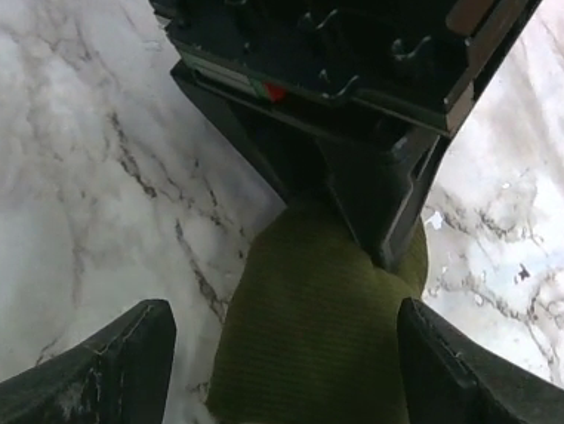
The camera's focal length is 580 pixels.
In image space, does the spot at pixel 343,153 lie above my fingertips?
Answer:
yes
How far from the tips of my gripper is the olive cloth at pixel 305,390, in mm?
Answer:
20 millimetres
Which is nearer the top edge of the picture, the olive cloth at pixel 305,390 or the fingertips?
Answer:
the fingertips
